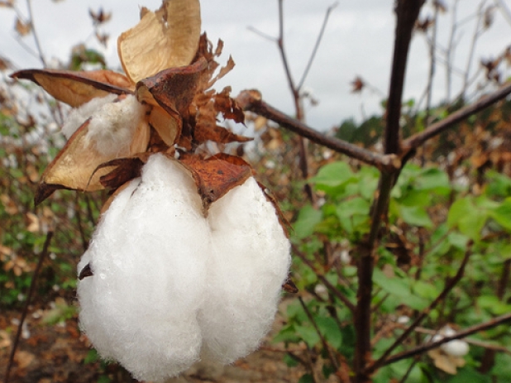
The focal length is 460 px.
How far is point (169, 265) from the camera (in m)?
0.092
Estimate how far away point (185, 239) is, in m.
0.093
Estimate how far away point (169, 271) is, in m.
0.092
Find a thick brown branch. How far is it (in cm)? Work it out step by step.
Pixel: (313, 135)
Opposite edges: (237, 97), (396, 169)
Apparent span = sqrt((396 - 237)^2 + (169 - 97)^2) = 175 px
True span ≈ 5.1 cm
Depth = focal length * true span / apparent span = 460 * 5.1 / 175 = 13.4 cm
